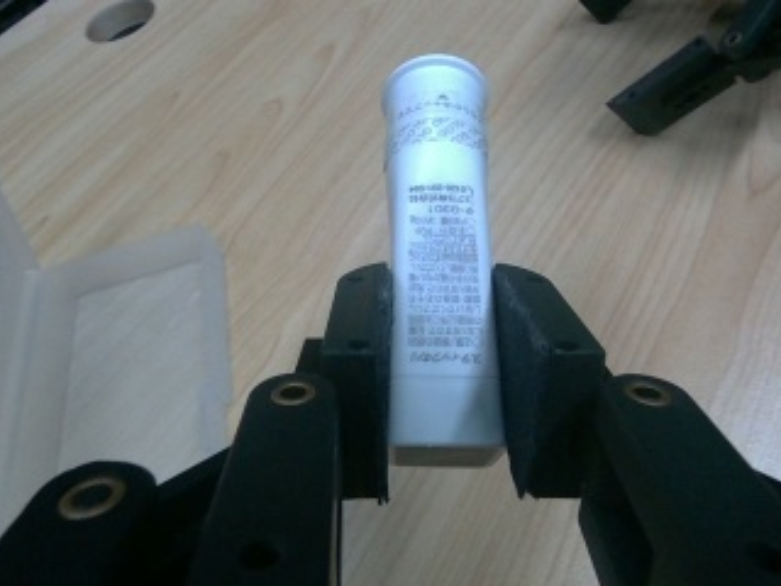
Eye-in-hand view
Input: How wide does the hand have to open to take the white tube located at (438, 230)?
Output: 1.9 cm.
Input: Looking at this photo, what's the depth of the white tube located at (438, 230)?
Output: 10.4 cm.
